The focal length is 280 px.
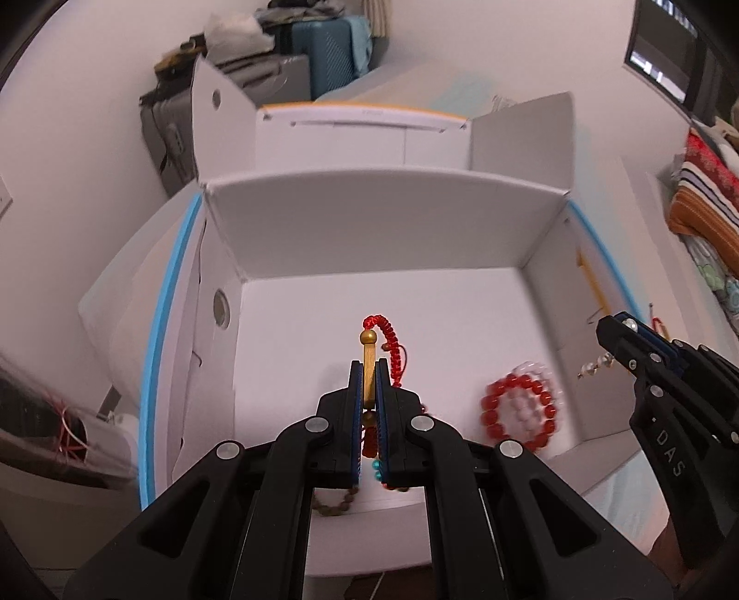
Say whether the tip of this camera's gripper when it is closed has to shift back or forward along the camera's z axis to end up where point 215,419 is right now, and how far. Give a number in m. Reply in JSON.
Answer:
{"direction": "forward", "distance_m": 0.040}

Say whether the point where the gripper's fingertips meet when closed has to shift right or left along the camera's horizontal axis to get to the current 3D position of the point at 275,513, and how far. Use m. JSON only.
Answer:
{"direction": "left", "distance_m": 0.019}

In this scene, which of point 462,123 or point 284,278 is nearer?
point 284,278

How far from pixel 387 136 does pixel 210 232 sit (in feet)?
1.028

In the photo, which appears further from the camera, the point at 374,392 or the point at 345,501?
the point at 345,501

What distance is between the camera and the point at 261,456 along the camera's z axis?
7.1cm

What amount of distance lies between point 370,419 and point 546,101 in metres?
0.363

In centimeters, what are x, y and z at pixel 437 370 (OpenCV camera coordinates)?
(6.2, 6.0, 24.1)

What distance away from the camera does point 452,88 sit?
28.79 inches

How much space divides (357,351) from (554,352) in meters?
0.211

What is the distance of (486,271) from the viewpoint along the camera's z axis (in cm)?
30.7

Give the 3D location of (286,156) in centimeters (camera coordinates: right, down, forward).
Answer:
(-11.9, -21.8, 36.9)

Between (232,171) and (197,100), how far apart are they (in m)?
0.097

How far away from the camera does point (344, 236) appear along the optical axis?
0.244 m

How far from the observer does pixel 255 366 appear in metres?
0.231

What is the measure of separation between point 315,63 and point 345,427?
3.107ft

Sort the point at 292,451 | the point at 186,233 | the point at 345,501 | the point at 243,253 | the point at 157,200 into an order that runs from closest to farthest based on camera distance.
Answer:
the point at 292,451 < the point at 186,233 < the point at 345,501 < the point at 243,253 < the point at 157,200

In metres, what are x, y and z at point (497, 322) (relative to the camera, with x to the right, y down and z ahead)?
(0.134, 0.020, 0.271)

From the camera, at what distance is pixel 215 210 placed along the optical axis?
0.193m

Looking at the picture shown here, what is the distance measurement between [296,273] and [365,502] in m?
0.220

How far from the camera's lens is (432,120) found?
1.235ft

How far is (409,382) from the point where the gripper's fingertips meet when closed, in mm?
114

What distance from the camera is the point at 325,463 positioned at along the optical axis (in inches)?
2.61

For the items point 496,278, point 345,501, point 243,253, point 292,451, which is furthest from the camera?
point 496,278

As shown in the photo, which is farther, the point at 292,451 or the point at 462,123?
the point at 462,123

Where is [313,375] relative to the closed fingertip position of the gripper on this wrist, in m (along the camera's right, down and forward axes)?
(-0.045, 0.026, 0.101)

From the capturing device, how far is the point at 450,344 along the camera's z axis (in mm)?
256
